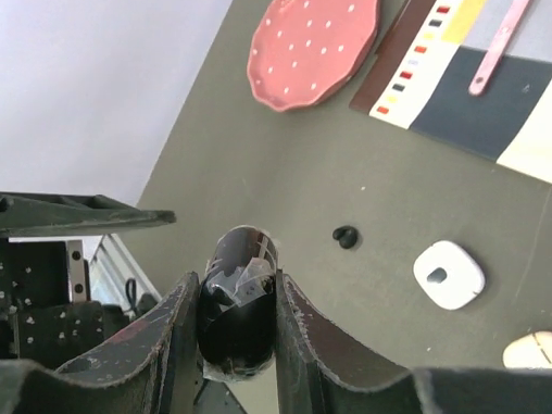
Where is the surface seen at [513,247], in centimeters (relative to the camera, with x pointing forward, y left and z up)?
(34.6, -18.8, -3.2)

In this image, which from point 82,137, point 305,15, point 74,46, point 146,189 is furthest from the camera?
point 146,189

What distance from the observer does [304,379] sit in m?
0.07

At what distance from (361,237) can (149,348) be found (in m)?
0.38

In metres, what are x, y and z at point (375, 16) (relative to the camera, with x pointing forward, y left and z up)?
(0.470, -0.106, 0.204)

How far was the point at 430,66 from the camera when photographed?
434 millimetres

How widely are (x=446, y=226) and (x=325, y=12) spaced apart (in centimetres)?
31.4

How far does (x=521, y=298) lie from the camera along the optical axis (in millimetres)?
333

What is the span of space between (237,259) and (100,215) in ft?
0.30

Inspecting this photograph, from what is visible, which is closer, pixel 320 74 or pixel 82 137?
pixel 320 74

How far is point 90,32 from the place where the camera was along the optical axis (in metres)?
0.64

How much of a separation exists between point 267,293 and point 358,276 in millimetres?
313

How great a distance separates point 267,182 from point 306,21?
0.21 meters

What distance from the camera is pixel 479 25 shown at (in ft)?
1.35

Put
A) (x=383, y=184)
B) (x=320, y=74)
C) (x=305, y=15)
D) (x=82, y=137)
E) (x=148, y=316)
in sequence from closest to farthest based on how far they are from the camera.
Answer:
1. (x=148, y=316)
2. (x=383, y=184)
3. (x=320, y=74)
4. (x=305, y=15)
5. (x=82, y=137)

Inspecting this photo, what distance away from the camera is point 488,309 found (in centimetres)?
34.6

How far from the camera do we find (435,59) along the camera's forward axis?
1.421 ft

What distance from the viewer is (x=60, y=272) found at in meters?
0.24

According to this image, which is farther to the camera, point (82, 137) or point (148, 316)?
point (82, 137)

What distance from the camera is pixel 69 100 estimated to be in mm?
659

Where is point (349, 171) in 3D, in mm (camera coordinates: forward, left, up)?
(468, -79, 38)

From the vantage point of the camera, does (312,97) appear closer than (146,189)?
Yes

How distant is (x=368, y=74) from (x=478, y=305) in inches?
10.54
